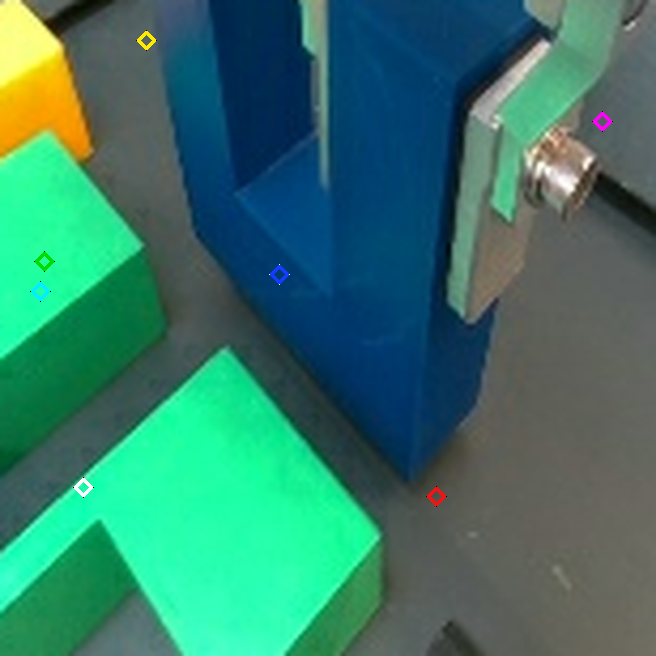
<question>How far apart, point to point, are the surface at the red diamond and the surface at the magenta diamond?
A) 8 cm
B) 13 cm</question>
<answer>B</answer>
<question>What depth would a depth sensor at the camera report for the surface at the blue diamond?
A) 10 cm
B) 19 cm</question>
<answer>B</answer>
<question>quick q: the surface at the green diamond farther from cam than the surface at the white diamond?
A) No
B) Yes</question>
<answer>B</answer>
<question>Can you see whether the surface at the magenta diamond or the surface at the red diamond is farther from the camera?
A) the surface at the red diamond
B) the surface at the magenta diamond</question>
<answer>B</answer>
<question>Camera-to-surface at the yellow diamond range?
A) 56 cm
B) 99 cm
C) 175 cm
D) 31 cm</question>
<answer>D</answer>
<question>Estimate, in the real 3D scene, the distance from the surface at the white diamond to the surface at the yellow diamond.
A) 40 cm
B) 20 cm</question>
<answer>B</answer>
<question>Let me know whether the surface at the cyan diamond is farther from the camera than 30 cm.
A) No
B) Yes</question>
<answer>A</answer>
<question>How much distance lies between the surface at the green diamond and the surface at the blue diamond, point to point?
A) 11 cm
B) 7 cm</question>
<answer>B</answer>
